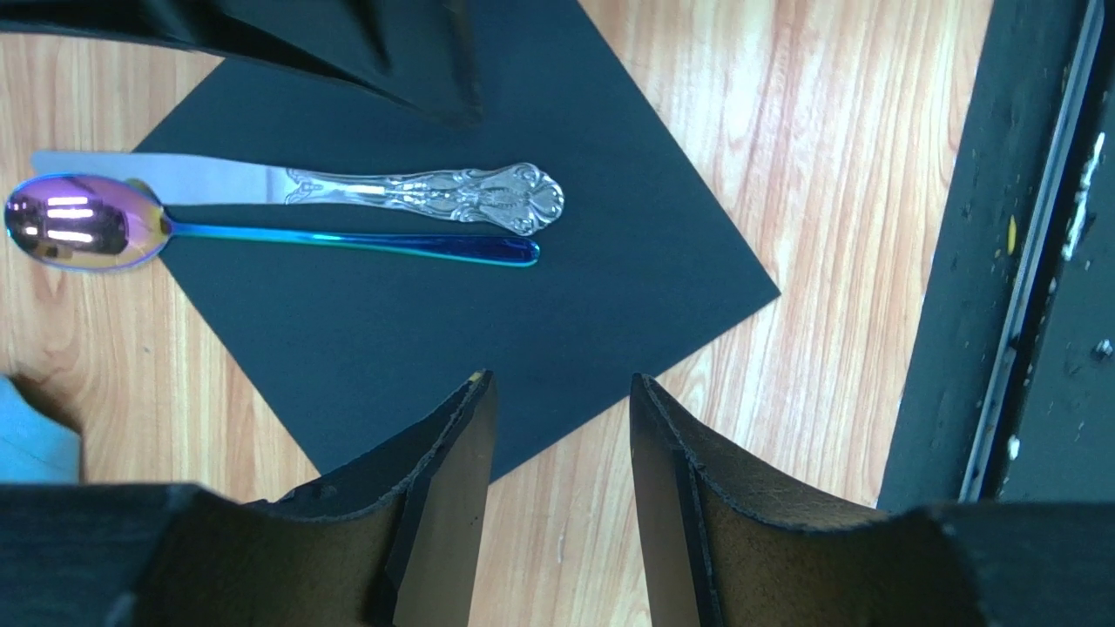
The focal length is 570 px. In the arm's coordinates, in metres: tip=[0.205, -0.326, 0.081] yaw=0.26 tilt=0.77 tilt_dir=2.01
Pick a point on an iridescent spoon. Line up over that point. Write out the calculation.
Iridescent spoon: at (87, 220)
Spot straight below the gripper: (594, 345)
Error right in the image ≈ -0.194 m
Error up in the image ≈ 0.046 m
Image right, in the arm's axes = (cos(yaw), sin(yaw)) = (cos(0.26), sin(0.26)) = (0.966, 0.257)
Image up, in the arm's axes = (-sin(yaw), cos(yaw)) = (-0.257, 0.966)
Move = error right × image right + error up × image up = -0.194 × (0.966, 0.257) + 0.046 × (-0.257, 0.966) = (-0.199, -0.005) m
New position = tip + move = (0.205, -0.326) + (-0.199, -0.005) = (0.006, -0.331) m
Length of the move = √((-0.199)² + (-0.005)²) = 0.199 m
Lined up already (within 0.02 m)? 0.199 ≥ 0.02, so no
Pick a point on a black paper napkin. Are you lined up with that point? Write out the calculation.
Black paper napkin: at (358, 329)
Spot straight below the gripper: (594, 345)
Error right in the image ≈ -0.097 m
Error up in the image ≈ 0.003 m
Image right, in the arm's axes = (cos(yaw), sin(yaw)) = (cos(0.26), sin(0.26)) = (0.966, 0.257)
Image up, in the arm's axes = (-sin(yaw), cos(yaw)) = (-0.257, 0.966)
Move = error right × image right + error up × image up = -0.097 × (0.966, 0.257) + 0.003 × (-0.257, 0.966) = (-0.094, -0.022) m
New position = tip + move = (0.205, -0.326) + (-0.094, -0.022) = (0.111, -0.348) m
Length of the move = √((-0.094)² + (-0.022)²) = 0.097 m
Lined up (within 0.02 m)? 0.097 ≥ 0.02, so no
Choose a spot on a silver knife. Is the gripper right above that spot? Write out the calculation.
Silver knife: at (509, 197)
Spot straight below the gripper: (594, 345)
Error right in the image ≈ -0.033 m
Error up in the image ≈ 0.056 m
Image right, in the arm's axes = (cos(yaw), sin(yaw)) = (cos(0.26), sin(0.26)) = (0.966, 0.257)
Image up, in the arm's axes = (-sin(yaw), cos(yaw)) = (-0.257, 0.966)
Move = error right × image right + error up × image up = -0.033 × (0.966, 0.257) + 0.056 × (-0.257, 0.966) = (-0.046, 0.046) m
New position = tip + move = (0.205, -0.326) + (-0.046, 0.046) = (0.159, -0.280) m
Length of the move = √((-0.046)² + 0.046²) = 0.065 m
Lined up (within 0.02 m)? 0.065 ≥ 0.02, so no
